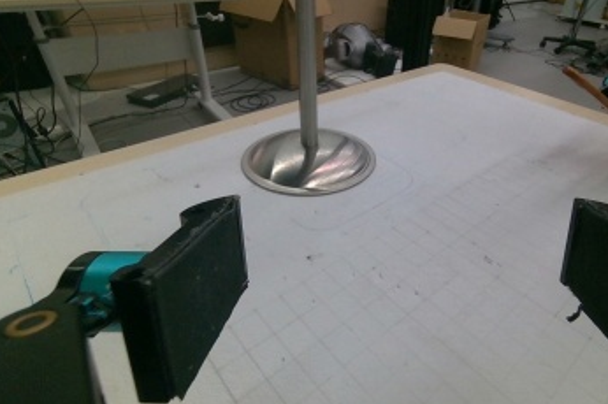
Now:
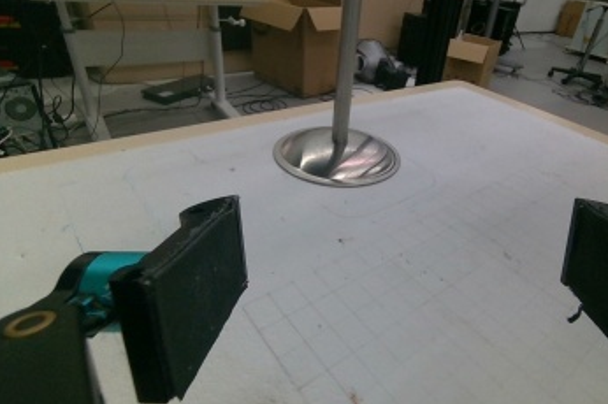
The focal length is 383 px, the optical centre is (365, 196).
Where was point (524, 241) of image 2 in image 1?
[506, 241]
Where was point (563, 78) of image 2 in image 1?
[555, 47]
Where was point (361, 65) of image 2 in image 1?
[347, 51]
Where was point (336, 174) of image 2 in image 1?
[308, 182]
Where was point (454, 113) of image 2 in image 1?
[434, 101]
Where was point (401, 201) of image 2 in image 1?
[376, 206]
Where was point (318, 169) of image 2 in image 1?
[289, 178]
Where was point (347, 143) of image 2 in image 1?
[318, 146]
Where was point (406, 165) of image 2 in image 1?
[382, 165]
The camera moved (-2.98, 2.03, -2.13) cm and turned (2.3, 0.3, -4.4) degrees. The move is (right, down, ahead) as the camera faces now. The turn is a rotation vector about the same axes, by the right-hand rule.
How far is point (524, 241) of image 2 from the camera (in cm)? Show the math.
Same point in image 1: (506, 241)
Lens distortion: small
Without the rotation = (506, 241) rotated by (-2.3, -0.3, 4.4) degrees = (500, 267)
Disparity in y = 267 − 241 = 26 px
Pixels from centre = 267 − 196 = 71 px
Depth = (focal length × move down − pixels from centre × move ahead) / disparity = (383 × 2.03 − 71 × (-2.13)) / 26 = (777.49 − (-151.23)) / 26 = 928.72 / 26 = 35.7 cm
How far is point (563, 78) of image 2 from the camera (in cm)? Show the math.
Same point in image 1: (555, 47)
Lens distortion: small
Without the rotation = (555, 47) rotated by (-2.3, -0.3, 4.4) degrees = (560, 79)
Disparity in x = 560 − 563 = -3 px, too small to triangulate
Depth by eye ≈ 354.8 cm
